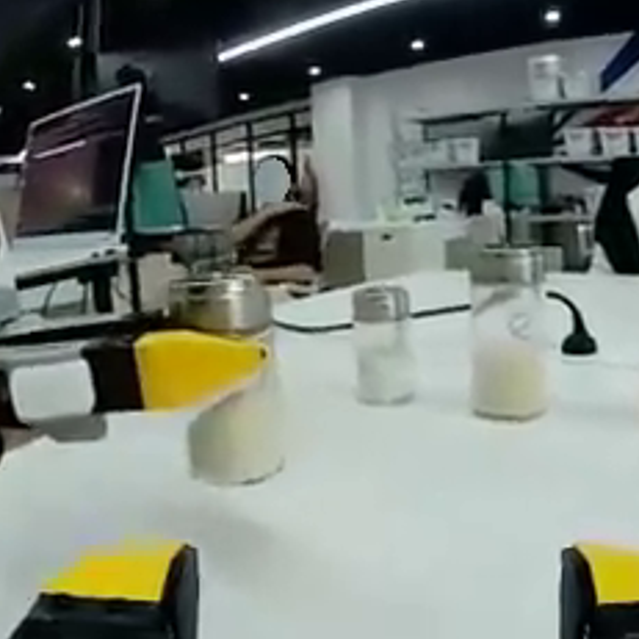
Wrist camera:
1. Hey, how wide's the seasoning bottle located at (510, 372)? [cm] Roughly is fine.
5 cm.
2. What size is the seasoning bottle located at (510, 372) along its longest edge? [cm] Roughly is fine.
12 cm.
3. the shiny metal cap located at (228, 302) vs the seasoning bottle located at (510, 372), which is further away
The seasoning bottle.
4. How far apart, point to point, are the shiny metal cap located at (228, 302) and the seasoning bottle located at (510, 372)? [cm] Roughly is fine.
23 cm.
